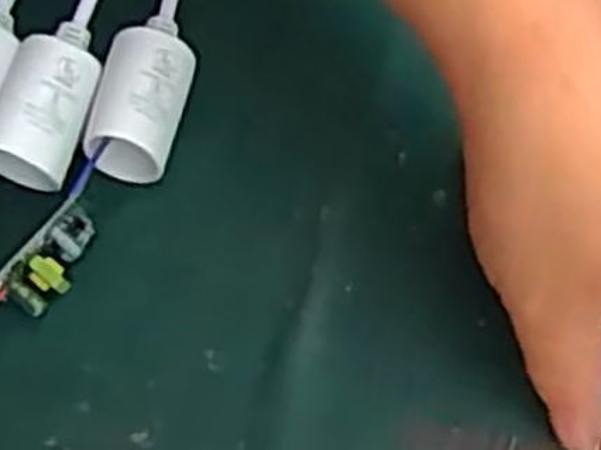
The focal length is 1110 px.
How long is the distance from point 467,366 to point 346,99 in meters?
0.099

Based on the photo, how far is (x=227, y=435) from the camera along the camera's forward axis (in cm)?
33.9

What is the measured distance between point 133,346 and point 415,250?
94mm

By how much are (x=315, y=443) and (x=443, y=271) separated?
6.8 cm

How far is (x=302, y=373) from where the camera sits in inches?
13.45

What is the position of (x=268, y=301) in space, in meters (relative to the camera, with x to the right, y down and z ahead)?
(-0.010, 0.024, 0.351)

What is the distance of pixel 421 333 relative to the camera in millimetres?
344

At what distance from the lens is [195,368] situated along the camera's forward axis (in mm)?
346

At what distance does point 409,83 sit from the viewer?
37.1 cm

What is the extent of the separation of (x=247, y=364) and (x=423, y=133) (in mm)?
96

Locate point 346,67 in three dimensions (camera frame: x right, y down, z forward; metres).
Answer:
(0.016, -0.054, 0.376)

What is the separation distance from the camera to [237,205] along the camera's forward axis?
36.3 cm

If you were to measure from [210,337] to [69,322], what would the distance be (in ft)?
0.146

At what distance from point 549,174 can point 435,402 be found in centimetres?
9.5

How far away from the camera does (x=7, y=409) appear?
1.124 ft

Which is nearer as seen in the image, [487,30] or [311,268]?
[487,30]

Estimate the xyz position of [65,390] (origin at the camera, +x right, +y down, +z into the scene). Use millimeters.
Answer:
(-72, 51, 346)

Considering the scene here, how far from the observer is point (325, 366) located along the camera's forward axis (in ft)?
1.121

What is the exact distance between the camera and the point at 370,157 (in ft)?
1.202
